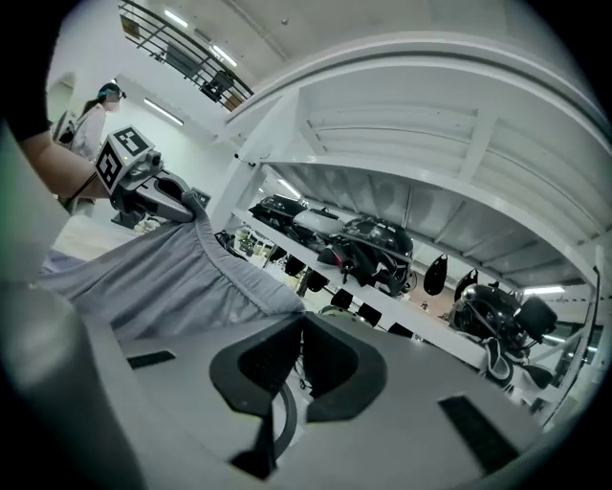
Query: Which is closer to where the photo was taken from, the spot at (199, 133) or the spot at (391, 123)?
Result: the spot at (391, 123)
Query: farther from camera: the spot at (286, 113) or the spot at (337, 247)?
Result: the spot at (286, 113)
Query: Give me the depth of the spot at (367, 121). Spell it out.
Result: one hundred twenty-four centimetres
